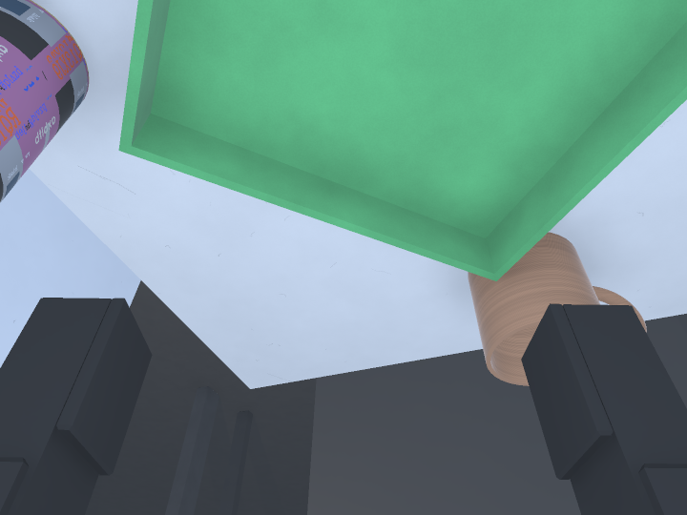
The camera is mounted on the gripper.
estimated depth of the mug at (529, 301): 29.6 centimetres
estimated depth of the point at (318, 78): 25.5 centimetres
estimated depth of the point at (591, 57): 24.4 centimetres
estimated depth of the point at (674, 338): 57.4 centimetres
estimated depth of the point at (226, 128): 27.7 centimetres
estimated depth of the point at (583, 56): 24.3 centimetres
